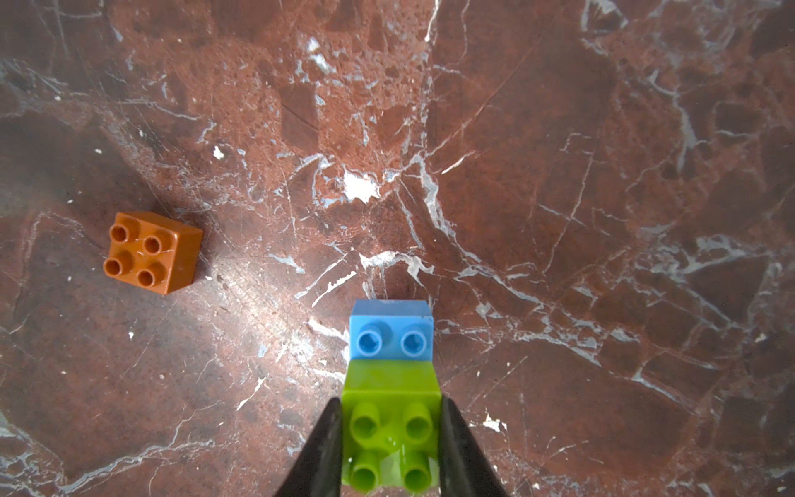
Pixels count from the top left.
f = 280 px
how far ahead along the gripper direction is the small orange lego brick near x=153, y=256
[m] 0.061 m forward.
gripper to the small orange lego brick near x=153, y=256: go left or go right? The small orange lego brick near x=153, y=256? left.
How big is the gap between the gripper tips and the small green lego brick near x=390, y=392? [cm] It measures 1.1 cm.
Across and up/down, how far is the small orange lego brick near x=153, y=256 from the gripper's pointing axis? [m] Move the gripper 0.119 m left and 0.023 m up.
